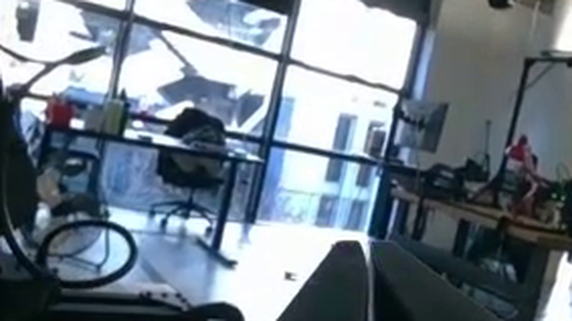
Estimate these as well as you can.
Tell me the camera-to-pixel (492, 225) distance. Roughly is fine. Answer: approximately 3.3 m
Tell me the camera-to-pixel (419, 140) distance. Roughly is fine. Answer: approximately 4.5 m
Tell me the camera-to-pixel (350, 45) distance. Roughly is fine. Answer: approximately 5.4 m
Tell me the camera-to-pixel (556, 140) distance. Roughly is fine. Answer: approximately 4.9 m
